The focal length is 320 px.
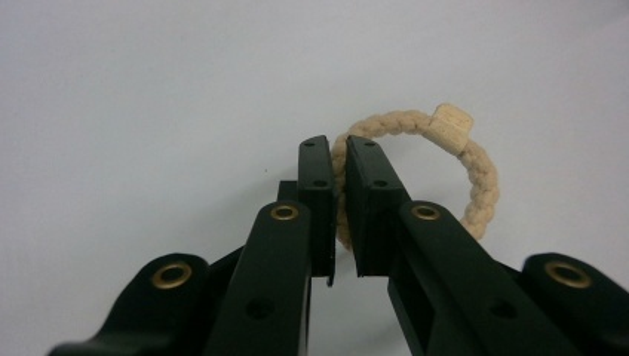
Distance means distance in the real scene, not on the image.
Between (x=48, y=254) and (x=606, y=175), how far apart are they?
280 mm

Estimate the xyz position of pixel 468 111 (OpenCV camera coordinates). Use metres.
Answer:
(0.086, -0.037, 0.180)

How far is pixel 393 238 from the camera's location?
3.28 inches

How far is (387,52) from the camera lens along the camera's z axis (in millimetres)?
199

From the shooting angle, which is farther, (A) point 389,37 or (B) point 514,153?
(A) point 389,37

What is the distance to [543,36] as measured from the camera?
201mm

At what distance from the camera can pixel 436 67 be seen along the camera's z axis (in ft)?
0.636

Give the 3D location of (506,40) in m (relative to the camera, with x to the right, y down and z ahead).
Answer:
(0.121, -0.086, 0.201)

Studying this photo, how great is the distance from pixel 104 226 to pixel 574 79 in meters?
0.272

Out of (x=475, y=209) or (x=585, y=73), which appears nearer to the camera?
(x=475, y=209)

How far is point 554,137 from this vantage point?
0.172 m

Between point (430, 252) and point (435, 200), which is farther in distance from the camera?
point (435, 200)

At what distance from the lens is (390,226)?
84 mm

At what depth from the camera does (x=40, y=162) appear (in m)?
0.175

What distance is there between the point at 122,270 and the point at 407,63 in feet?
0.627

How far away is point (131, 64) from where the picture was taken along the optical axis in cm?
20.1

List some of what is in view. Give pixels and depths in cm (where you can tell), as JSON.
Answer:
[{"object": "braided rope ring", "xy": [476, 184]}, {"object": "small pale cube-shaped bead", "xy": [451, 125], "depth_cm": 10.3}]

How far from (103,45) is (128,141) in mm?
80
